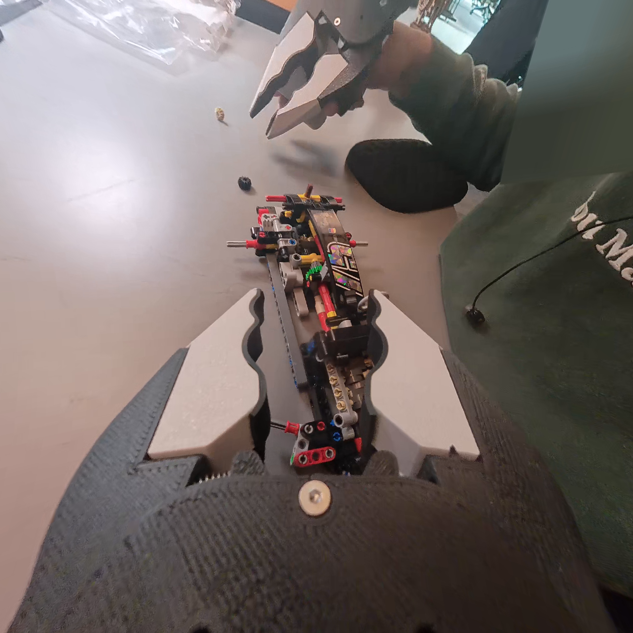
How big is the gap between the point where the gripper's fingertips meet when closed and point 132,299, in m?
0.137

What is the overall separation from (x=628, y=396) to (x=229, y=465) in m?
0.213

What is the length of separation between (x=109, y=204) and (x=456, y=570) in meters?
0.296

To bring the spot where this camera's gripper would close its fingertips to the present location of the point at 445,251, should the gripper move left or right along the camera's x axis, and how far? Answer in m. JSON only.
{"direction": "right", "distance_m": 0.152}

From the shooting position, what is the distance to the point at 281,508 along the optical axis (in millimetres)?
49

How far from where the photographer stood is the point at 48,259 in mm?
186

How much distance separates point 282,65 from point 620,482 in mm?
418

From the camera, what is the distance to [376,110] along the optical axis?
1.518ft

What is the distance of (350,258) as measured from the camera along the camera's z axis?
198mm

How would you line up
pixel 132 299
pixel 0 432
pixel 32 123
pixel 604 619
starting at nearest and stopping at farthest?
1. pixel 604 619
2. pixel 0 432
3. pixel 132 299
4. pixel 32 123

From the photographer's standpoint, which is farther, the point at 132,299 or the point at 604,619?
the point at 132,299

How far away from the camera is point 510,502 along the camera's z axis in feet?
0.175

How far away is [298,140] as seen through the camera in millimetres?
350

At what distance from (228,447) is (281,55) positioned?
36.2cm

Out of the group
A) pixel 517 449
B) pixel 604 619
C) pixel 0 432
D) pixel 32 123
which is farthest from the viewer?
pixel 32 123

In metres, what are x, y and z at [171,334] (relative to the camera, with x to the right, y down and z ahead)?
(-0.102, 0.012, 0.187)

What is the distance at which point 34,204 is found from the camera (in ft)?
0.662

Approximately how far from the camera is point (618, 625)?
0.161 meters

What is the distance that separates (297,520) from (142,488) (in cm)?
3.4

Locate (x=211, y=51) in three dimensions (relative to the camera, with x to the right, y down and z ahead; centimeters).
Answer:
(-15.1, -38.1, 38.2)

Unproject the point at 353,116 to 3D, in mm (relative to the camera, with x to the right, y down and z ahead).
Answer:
(60, -324, 429)

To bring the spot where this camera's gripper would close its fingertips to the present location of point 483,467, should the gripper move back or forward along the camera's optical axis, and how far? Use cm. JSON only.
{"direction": "back", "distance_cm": 9.3}

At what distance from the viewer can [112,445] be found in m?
0.062

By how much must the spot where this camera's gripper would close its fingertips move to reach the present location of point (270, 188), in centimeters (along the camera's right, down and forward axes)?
(-5.0, -12.5, 13.7)

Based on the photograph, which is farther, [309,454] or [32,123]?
[32,123]

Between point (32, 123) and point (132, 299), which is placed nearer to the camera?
point (132, 299)

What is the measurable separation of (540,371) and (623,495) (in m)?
0.074
